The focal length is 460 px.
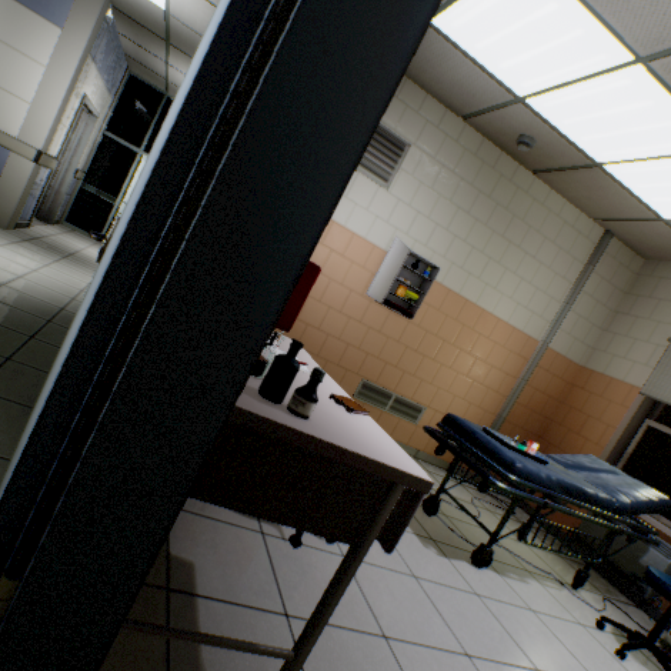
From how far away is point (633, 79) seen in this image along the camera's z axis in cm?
308

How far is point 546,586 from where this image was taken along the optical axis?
367 centimetres

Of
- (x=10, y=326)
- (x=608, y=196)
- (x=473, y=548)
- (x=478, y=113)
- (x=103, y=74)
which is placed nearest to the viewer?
(x=10, y=326)

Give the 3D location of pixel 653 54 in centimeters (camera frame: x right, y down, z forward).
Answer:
(183, -164, 285)

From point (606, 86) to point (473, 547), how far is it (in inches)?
134

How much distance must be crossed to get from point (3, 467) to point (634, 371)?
19.2 feet

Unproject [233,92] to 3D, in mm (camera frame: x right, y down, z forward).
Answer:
(-179, -419, 772)

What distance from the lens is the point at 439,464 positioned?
18.2 ft

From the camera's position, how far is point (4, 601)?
82 cm

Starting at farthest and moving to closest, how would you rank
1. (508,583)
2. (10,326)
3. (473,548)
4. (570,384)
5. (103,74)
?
(103,74) > (570,384) > (473,548) > (508,583) > (10,326)

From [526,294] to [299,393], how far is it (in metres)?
4.67

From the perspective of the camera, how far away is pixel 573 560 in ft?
15.6

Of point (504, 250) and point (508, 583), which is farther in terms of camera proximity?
point (504, 250)

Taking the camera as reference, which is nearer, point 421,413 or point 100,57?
point 421,413

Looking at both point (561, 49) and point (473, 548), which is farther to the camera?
point (473, 548)

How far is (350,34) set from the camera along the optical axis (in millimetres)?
742

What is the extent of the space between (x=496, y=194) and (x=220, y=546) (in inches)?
171

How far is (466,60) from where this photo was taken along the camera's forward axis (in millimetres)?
3639

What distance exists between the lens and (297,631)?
5.78ft

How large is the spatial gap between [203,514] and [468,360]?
12.7 ft

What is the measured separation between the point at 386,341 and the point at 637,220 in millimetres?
2795

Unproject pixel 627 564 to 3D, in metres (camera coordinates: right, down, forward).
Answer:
(2.63, 2.09, 4.45)

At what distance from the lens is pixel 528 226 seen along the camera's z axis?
513 centimetres
